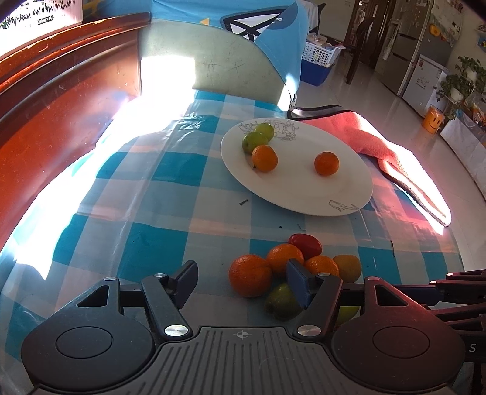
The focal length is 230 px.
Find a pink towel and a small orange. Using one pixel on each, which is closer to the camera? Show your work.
Pink towel: pixel (397, 162), depth ≈ 29.4 cm
Small orange: pixel (326, 162), depth ≈ 26.3 cm
Depths: 26.3 < 29.4
Closer to the camera: small orange
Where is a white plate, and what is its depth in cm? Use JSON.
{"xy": [294, 187], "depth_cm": 25.4}
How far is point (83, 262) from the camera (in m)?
0.17
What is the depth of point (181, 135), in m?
0.30
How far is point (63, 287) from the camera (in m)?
0.14
